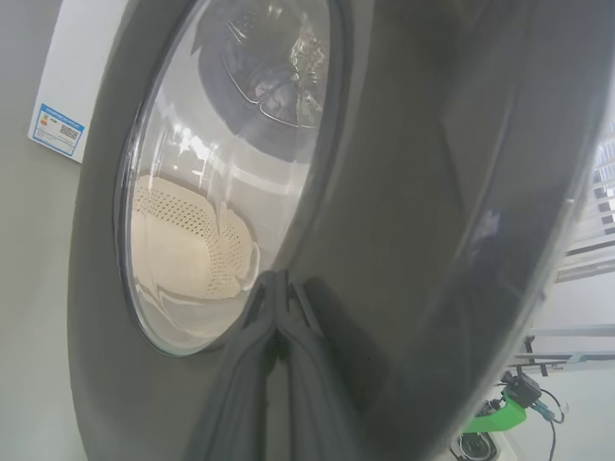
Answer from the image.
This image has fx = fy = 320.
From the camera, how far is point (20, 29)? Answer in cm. 53.9 cm
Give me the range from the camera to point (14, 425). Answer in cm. 39.3 cm
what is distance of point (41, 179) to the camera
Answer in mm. 520 mm
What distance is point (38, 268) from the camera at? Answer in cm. 47.8 cm
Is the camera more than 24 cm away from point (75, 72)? yes
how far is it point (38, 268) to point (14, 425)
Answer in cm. 22.8 cm
